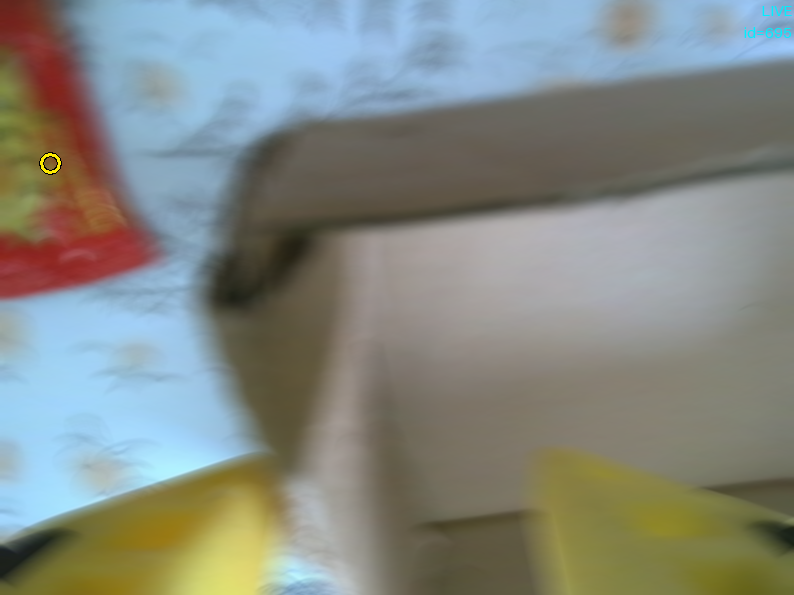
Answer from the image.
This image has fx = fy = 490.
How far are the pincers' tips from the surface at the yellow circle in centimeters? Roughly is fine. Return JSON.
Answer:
{"answer_cm": 14}
